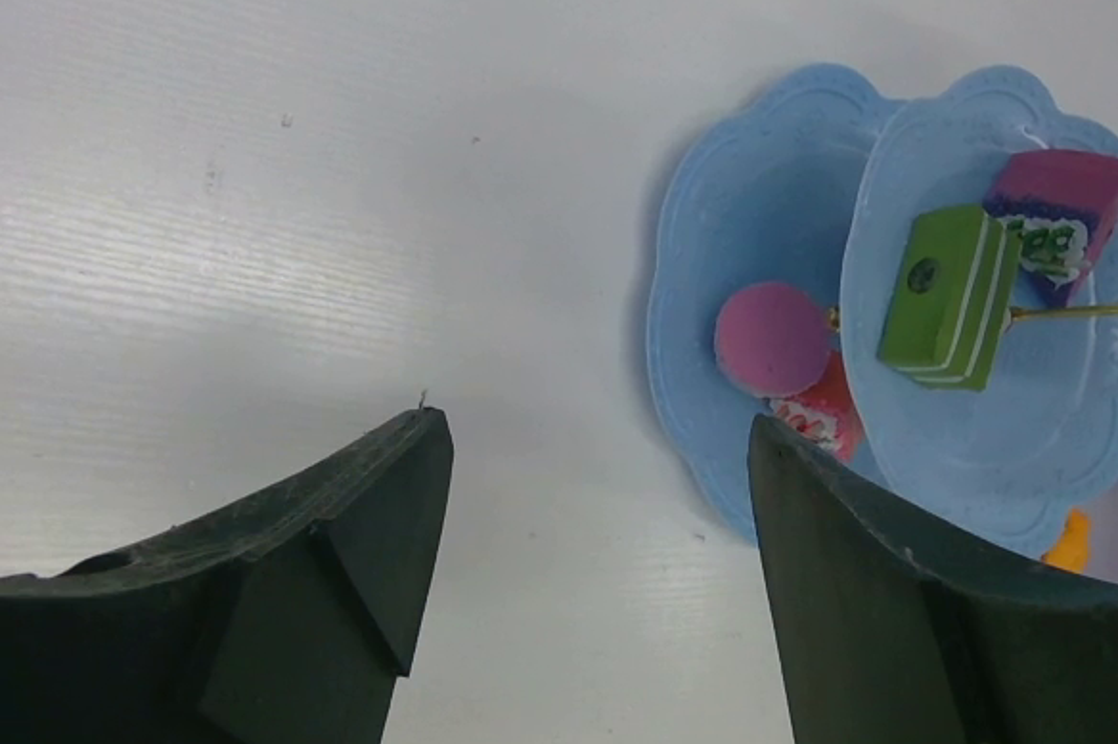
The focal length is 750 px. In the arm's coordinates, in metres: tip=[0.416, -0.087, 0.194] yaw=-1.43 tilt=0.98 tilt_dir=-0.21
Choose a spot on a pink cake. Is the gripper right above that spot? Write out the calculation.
Pink cake: pixel (1061, 197)
Spot straight below the gripper: (411, 382)
Offset right in the image: about 0.228 m
Offset up in the image: about 0.078 m
Image right, in the arm's axes = (cos(yaw), sin(yaw)) = (cos(-1.43), sin(-1.43)) = (0.140, -0.990)
Image up, in the arm's axes = (-sin(yaw), cos(yaw)) = (0.990, 0.140)
Move = offset right * image right + offset up * image up = 0.228 * (0.140, -0.990) + 0.078 * (0.990, 0.140) = (0.109, -0.215) m
New position = tip + move = (0.416, -0.087) + (0.109, -0.215) = (0.525, -0.302) m
Length of the move = sqrt(0.109^2 + (-0.215)^2) = 0.241 m
Lined up (within 0.02 m)? 0.241 >= 0.02, so no
